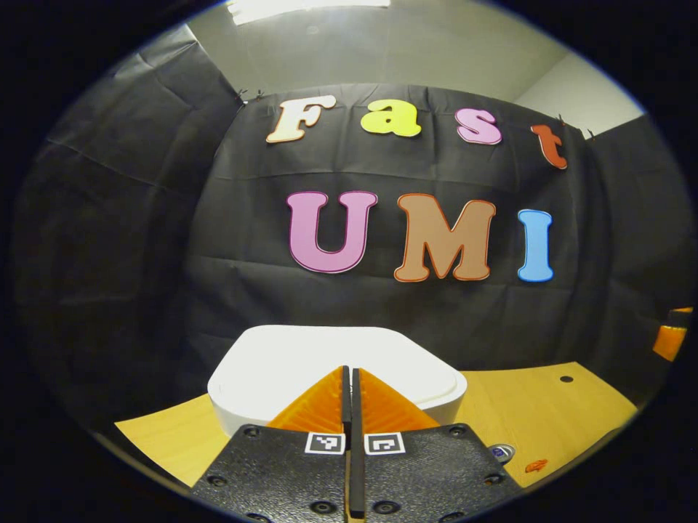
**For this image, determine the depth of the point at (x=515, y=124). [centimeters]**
Roughly 59.9 cm.

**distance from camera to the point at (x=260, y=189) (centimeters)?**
Depth: 75.1 cm.

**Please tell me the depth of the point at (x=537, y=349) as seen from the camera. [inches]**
Maybe 23.4 in.

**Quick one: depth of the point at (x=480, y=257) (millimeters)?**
Its depth is about 645 mm.

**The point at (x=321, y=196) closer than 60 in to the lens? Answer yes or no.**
Yes.

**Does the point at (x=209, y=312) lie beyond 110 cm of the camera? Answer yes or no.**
No.

